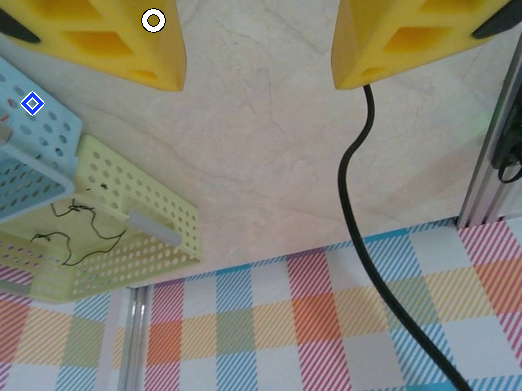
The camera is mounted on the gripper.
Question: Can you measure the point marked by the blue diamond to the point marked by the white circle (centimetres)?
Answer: My estimate is 25.7cm.

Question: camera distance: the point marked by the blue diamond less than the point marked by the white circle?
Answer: no

